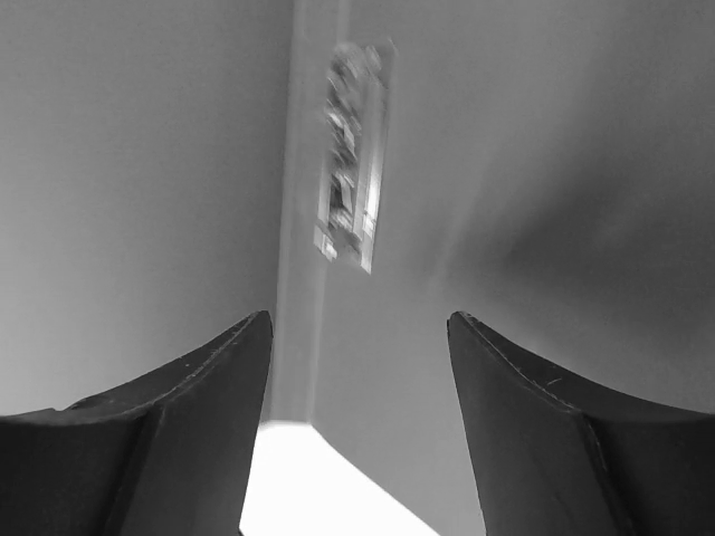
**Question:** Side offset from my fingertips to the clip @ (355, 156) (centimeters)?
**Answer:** 0.2 to the left

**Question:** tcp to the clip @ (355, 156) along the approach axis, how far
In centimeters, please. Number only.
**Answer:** 8.3

